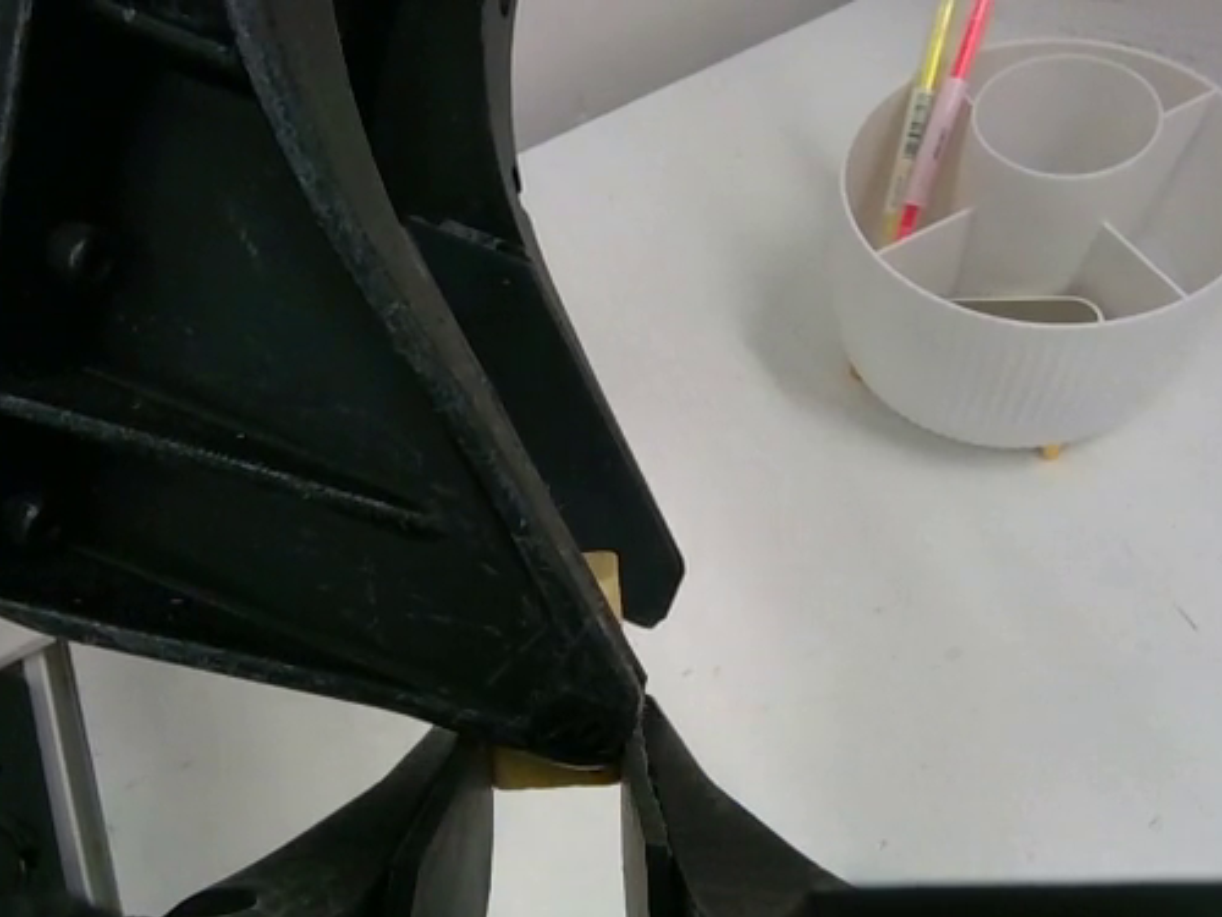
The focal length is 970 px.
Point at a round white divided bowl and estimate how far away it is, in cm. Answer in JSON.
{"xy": [1108, 177], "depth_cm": 31.4}
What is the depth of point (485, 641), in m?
0.116
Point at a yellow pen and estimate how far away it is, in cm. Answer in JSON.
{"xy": [922, 91], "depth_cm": 37.8}
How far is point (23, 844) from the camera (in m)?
0.388
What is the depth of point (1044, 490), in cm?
39.7
